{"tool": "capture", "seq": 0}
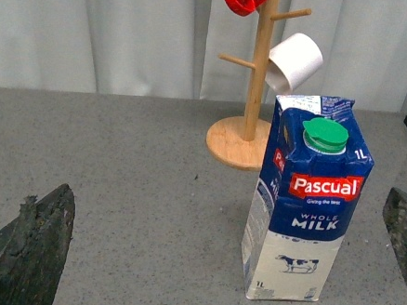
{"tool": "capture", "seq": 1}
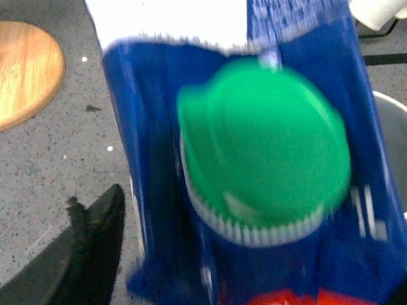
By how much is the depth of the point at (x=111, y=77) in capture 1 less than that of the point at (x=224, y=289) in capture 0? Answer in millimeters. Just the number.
321
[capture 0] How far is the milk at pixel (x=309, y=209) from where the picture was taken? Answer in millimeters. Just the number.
289
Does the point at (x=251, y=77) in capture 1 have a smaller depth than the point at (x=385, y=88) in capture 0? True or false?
True
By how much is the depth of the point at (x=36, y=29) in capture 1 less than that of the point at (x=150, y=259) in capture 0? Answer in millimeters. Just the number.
67
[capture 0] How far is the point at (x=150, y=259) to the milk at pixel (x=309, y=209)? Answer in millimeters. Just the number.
200
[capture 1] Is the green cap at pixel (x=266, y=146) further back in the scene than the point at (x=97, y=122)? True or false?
False
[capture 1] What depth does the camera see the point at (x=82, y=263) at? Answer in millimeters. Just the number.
71
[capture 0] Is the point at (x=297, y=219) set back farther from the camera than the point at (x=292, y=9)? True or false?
False
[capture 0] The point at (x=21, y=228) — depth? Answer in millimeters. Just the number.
77
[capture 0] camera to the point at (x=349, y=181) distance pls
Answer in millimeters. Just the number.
281
